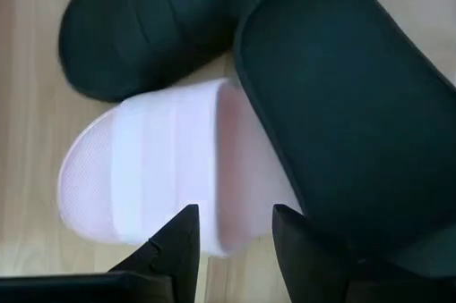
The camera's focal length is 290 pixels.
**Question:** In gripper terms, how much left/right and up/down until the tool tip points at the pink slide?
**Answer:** Left 2.9 cm, up 0.8 cm

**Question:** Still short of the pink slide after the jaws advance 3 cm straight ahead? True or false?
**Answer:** True

